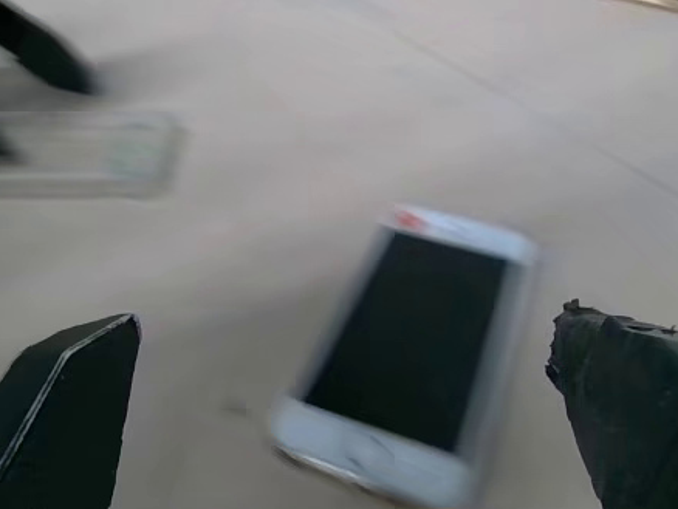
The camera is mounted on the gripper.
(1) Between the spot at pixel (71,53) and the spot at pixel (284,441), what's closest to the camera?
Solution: the spot at pixel (284,441)
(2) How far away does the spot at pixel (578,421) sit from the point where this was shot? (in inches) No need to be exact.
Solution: 4 inches
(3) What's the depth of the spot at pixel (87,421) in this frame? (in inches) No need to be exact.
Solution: 3 inches
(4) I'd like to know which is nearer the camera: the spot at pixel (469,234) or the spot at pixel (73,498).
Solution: the spot at pixel (73,498)
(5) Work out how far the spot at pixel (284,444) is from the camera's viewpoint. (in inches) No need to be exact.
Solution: 6 inches
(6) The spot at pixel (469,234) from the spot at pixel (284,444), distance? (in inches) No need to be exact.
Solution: 4 inches
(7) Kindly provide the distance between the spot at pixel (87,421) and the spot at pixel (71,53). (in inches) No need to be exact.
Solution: 11 inches
